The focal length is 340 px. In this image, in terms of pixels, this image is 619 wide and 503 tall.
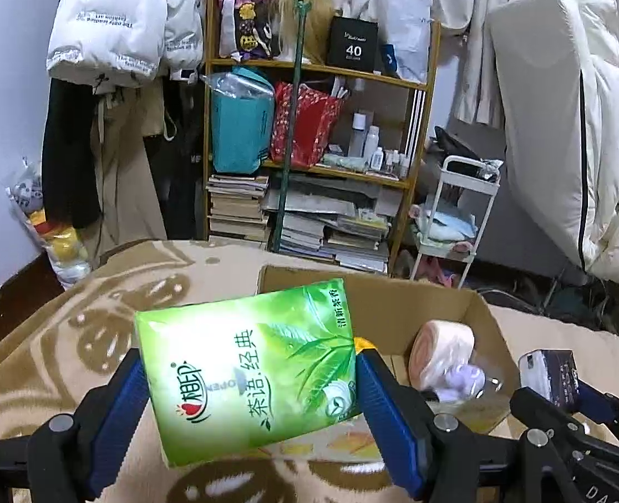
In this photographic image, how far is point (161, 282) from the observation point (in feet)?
1.48

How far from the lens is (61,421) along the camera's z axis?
0.191 feet

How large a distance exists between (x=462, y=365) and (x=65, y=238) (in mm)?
1110

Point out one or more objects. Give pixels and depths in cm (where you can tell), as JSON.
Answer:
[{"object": "small white cart", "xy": [461, 213], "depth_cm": 109.1}, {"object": "cluttered wooden shelf", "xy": [314, 152], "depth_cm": 103.8}, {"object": "white mattress", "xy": [558, 136]}, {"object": "open cardboard box", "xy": [488, 316], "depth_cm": 32.2}, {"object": "pink-white roll", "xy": [441, 355], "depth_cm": 32.4}, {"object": "green tissue pack", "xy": [253, 369], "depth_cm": 9.9}]

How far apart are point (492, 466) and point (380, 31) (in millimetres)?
1138

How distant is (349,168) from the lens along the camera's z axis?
108.4cm

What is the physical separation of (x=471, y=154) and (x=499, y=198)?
0.56m

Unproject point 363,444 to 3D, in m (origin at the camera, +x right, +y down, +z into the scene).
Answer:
(0.050, 0.156, 0.247)

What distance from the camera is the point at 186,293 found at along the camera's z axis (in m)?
0.45

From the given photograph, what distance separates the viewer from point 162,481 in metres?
0.22

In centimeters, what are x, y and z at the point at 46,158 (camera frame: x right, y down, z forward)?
(-74.8, -28.6, 75.2)

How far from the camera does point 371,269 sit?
120.8 centimetres

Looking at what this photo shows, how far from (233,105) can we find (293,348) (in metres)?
0.94

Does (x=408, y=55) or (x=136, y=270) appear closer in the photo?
(x=136, y=270)

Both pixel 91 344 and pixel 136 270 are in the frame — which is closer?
pixel 91 344

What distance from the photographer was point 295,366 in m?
0.10

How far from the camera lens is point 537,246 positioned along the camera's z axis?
4.512 ft

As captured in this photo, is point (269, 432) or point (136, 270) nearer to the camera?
point (269, 432)
